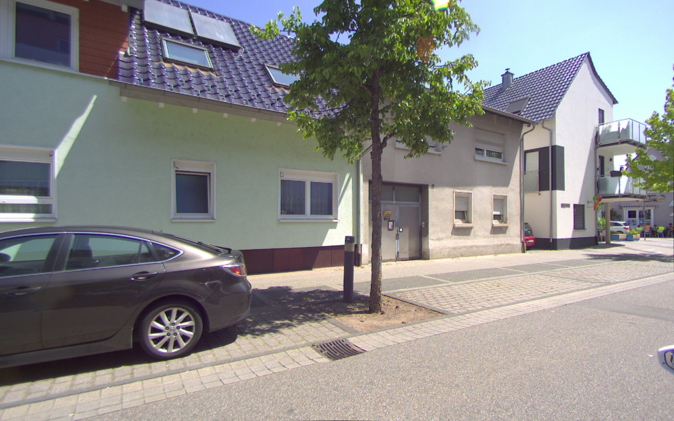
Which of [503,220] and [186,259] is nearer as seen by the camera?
[186,259]

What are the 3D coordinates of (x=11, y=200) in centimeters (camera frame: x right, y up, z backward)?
(-644, 23, -679)

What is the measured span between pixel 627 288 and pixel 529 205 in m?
12.6

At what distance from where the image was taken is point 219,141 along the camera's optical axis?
888 cm

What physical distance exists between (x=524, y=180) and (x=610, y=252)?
548cm

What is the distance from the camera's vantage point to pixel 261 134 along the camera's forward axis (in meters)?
9.52

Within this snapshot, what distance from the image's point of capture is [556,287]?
25.7 ft

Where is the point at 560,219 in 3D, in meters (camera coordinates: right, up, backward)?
(11.95, -0.34, -18.71)

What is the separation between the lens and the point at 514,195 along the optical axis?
16.4 metres

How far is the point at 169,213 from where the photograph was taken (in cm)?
828

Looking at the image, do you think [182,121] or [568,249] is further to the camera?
[568,249]

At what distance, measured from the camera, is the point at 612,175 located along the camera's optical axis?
20010 millimetres

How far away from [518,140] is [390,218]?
341 inches

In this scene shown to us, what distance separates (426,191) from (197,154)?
8.22 metres

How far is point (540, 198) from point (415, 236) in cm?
988

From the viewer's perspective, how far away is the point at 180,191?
8603mm

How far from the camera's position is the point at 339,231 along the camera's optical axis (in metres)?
10.8

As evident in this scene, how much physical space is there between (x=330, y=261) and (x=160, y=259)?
22.6 ft

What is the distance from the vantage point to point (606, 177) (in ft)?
66.5

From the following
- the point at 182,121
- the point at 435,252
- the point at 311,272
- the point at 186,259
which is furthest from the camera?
the point at 435,252

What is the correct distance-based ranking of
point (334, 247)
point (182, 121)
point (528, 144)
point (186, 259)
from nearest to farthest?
point (186, 259) → point (182, 121) → point (334, 247) → point (528, 144)

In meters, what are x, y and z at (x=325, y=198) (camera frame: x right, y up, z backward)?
(-0.46, 0.46, -11.04)

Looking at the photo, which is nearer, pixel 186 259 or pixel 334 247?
pixel 186 259
